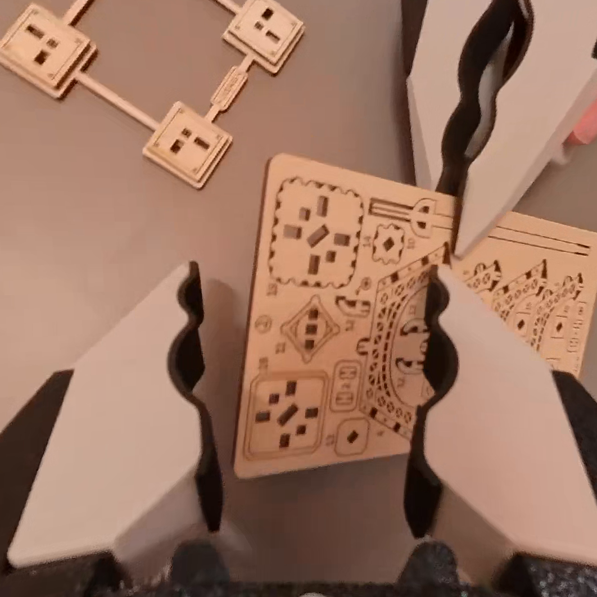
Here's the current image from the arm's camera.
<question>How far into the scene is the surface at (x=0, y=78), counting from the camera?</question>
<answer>17.3 cm</answer>
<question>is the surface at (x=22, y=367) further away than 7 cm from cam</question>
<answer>Yes</answer>
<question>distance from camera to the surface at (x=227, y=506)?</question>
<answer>17.4 cm</answer>
